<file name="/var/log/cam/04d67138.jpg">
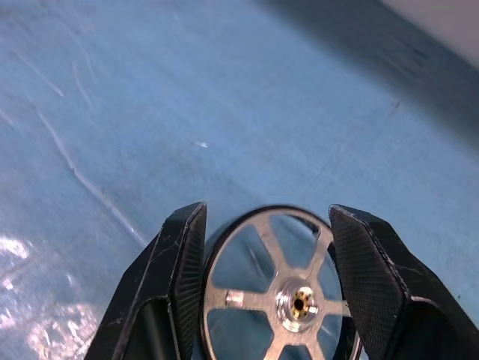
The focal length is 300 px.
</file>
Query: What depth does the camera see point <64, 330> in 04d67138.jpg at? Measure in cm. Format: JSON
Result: {"estimate_cm": 11.0}
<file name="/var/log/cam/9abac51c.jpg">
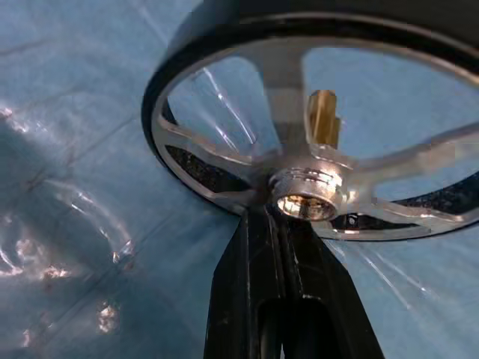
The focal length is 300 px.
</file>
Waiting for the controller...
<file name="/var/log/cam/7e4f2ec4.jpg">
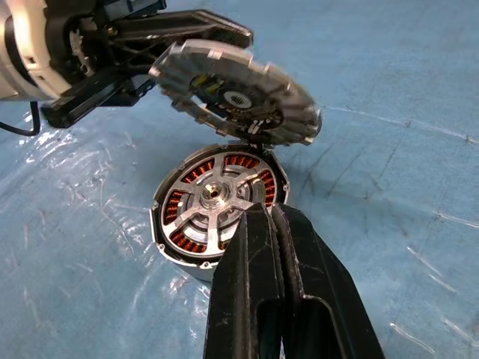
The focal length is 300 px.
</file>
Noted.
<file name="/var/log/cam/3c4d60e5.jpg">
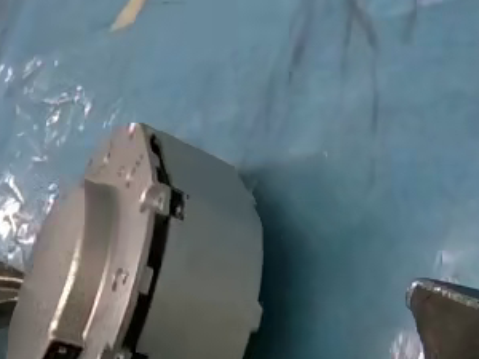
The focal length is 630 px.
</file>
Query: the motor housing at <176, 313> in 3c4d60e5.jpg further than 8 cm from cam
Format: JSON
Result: {"estimate": true}
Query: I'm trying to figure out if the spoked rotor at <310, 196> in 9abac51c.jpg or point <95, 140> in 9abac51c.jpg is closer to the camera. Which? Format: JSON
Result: {"estimate": "spoked rotor at <310, 196> in 9abac51c.jpg"}
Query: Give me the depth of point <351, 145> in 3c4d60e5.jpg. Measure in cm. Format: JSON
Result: {"estimate_cm": 15.8}
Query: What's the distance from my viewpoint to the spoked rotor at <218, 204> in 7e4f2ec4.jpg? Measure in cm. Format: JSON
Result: {"estimate_cm": 17.6}
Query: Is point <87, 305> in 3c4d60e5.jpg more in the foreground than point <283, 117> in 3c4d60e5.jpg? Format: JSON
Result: {"estimate": true}
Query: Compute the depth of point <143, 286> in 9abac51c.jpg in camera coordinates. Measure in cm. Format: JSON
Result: {"estimate_cm": 8.7}
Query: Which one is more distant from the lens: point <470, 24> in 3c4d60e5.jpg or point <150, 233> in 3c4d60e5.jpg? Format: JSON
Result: {"estimate": "point <470, 24> in 3c4d60e5.jpg"}
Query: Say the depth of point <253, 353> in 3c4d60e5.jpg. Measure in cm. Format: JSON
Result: {"estimate_cm": 15.3}
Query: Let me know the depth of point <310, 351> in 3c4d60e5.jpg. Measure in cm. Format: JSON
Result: {"estimate_cm": 14.1}
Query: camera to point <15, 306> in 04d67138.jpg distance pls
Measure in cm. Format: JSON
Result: {"estimate_cm": 10.9}
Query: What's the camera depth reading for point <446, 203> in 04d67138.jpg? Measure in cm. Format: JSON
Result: {"estimate_cm": 21.5}
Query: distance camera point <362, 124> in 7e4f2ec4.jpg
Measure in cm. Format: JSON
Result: {"estimate_cm": 22.4}
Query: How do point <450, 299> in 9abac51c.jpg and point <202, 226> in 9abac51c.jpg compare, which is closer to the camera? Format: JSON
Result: {"estimate": "point <202, 226> in 9abac51c.jpg"}
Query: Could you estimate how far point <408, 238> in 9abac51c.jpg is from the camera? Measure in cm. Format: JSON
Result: {"estimate_cm": 9.1}
